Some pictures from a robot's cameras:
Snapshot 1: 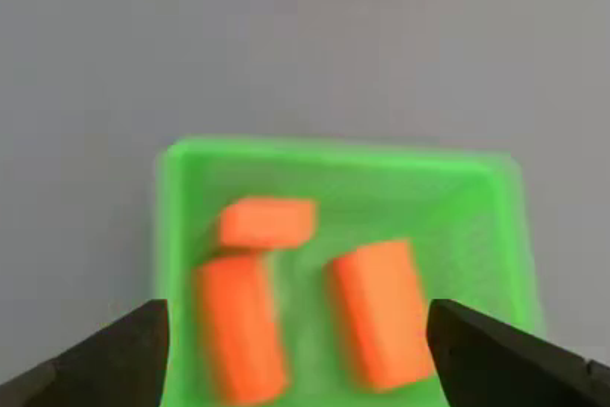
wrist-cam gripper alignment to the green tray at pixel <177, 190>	0.039 m to the left, 0.009 m up
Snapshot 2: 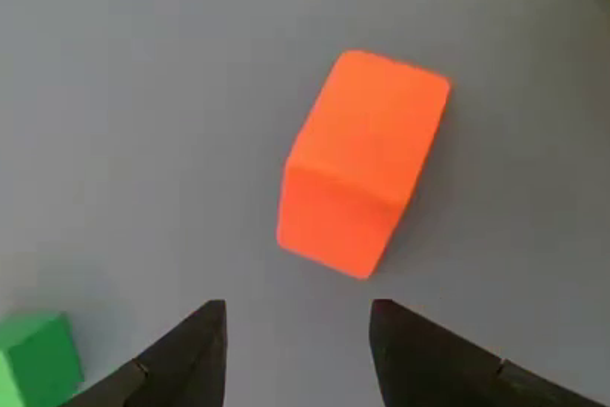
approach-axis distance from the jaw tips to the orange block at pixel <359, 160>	0.021 m
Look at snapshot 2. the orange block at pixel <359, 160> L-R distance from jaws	0.015 m to the right
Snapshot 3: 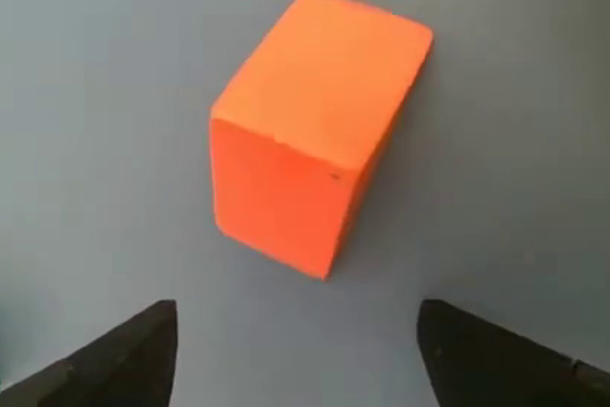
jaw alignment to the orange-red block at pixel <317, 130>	0.001 m to the right, 0.043 m up
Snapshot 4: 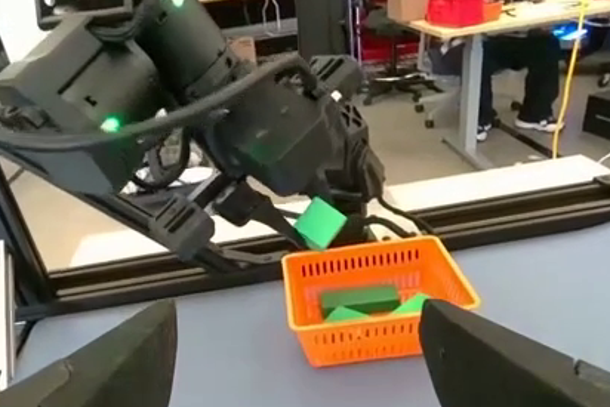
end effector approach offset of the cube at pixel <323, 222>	0.248 m
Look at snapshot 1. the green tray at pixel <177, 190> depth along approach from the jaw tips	0.075 m
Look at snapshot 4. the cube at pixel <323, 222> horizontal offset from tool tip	0.042 m to the right
